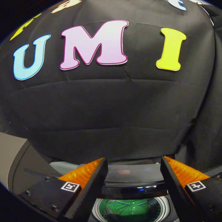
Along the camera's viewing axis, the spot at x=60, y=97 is 20.2 inches out.
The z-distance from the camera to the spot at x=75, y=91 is 19.8 inches.
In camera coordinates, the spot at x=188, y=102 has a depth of 18.9 inches.
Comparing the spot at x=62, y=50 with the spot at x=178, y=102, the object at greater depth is the spot at x=178, y=102.
